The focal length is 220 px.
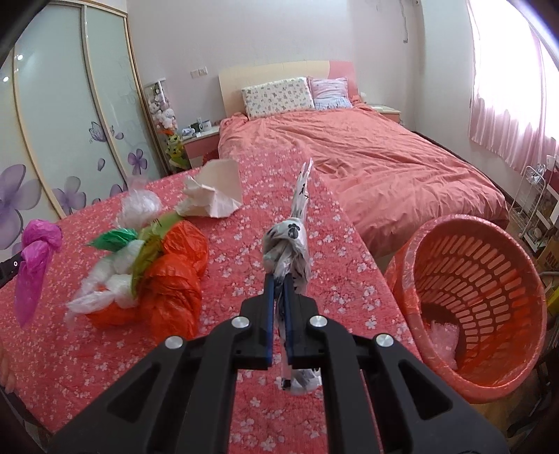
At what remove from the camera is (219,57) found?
65.56 inches

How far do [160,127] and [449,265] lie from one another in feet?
8.232

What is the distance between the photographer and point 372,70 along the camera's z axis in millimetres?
1925

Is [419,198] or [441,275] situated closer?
[441,275]

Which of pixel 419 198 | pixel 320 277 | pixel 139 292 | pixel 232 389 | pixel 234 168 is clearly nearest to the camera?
pixel 232 389

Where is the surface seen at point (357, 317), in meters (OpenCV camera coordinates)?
(0.071, 0.080, 0.172)

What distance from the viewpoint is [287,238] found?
11.9 cm

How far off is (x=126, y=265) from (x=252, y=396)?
0.189 m

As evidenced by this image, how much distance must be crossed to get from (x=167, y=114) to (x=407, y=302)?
2442 mm

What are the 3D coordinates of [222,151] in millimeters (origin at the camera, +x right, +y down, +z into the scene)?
(-413, -569, 1476)

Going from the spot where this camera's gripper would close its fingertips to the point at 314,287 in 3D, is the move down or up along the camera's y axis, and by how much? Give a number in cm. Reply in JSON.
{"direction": "down", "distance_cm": 2.1}

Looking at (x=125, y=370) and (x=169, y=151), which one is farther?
(x=169, y=151)

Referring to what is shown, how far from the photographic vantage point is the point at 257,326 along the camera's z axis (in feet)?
0.255

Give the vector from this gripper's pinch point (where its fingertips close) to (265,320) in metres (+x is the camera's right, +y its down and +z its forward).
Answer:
(-0.006, 0.000, -0.049)

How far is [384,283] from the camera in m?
0.194

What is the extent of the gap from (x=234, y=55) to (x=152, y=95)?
0.954 m

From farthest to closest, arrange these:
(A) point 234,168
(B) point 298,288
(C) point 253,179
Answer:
(C) point 253,179, (A) point 234,168, (B) point 298,288

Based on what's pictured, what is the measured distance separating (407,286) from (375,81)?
9.340ft

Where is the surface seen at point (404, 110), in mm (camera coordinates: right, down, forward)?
(1758, -1646, 2293)

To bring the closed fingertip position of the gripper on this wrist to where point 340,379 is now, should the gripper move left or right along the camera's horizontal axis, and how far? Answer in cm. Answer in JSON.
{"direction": "right", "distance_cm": 1.7}

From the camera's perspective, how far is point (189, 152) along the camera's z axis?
194.8cm

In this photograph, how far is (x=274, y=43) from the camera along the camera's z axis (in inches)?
65.03

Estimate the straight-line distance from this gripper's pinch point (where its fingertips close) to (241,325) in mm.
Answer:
56

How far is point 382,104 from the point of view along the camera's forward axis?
2.230m

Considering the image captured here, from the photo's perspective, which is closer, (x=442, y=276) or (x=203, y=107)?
(x=442, y=276)

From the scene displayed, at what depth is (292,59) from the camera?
1.794 meters

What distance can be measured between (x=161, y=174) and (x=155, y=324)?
2.508m
